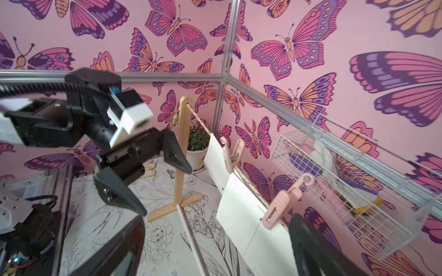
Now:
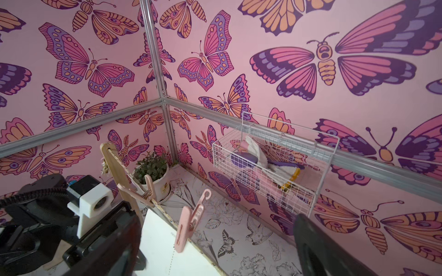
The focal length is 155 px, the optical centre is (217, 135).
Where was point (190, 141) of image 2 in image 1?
[235, 126]
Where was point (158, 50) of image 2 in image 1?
[237, 25]
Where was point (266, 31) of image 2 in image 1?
[393, 29]
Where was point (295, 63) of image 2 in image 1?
[420, 77]
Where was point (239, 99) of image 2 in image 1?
[316, 100]
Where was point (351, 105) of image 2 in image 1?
out of view
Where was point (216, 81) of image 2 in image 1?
[294, 72]
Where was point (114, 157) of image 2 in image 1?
[188, 113]
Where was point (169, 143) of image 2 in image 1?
[213, 121]
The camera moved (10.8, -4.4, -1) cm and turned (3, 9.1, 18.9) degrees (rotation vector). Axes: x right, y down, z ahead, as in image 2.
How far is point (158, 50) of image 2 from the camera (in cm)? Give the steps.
Match in image 1: (237, 25)
Lens distortion: small, but non-square pixels can throw off triangulation
Depth by eye: about 74.4 cm
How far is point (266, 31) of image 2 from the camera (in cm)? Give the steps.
Match in image 1: (393, 29)
Lens distortion: small, but non-square pixels can throw off triangulation
Depth by eye: about 41.3 cm
